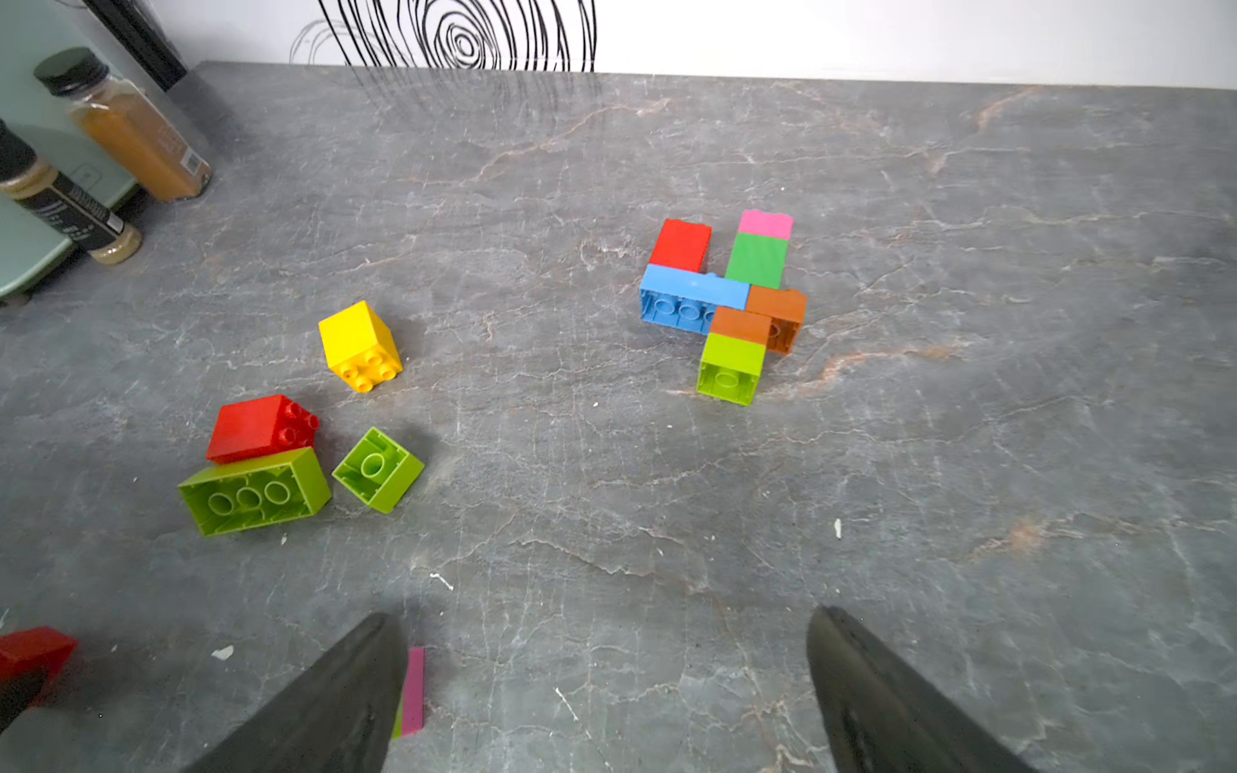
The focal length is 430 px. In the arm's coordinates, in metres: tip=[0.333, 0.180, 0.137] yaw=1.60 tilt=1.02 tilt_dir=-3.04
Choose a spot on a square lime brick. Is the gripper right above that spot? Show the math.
Square lime brick: at (380, 468)
Where the gripper would land: (642, 653)
Gap right in the image ≈ -0.149 m
Gap up in the image ≈ 0.085 m
Image right, in the arm's axes = (cos(yaw), sin(yaw)) = (cos(1.60), sin(1.60)) = (-0.029, 1.000)
Image up, in the arm's axes = (-sin(yaw), cos(yaw)) = (-1.000, -0.029)
Move = gap right × image right + gap up × image up = -0.149 × (-0.029, 1.000) + 0.085 × (-1.000, -0.029) = (-0.081, -0.151) m
Target = tip + move = (0.333, 0.180) + (-0.081, -0.151) = (0.252, 0.029) m
Distance to move = √((-0.081)² + (-0.151)²) = 0.171 m
Lined up (within 0.02 m)? 0.171 ≥ 0.02, so no
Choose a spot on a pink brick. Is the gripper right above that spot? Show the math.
Pink brick: at (762, 223)
Where the gripper would land: (642, 653)
Gap right in the image ≈ 0.088 m
Gap up in the image ≈ 0.223 m
Image right, in the arm's axes = (cos(yaw), sin(yaw)) = (cos(1.60), sin(1.60)) = (-0.029, 1.000)
Image up, in the arm's axes = (-sin(yaw), cos(yaw)) = (-1.000, -0.029)
Move = gap right × image right + gap up × image up = 0.088 × (-0.029, 1.000) + 0.223 × (-1.000, -0.029) = (-0.226, 0.082) m
Target = tip + move = (0.333, 0.180) + (-0.226, 0.082) = (0.107, 0.262) m
Distance to move = √((-0.226)² + 0.082²) = 0.240 m
Lined up (within 0.02 m)? 0.240 ≥ 0.02, so no
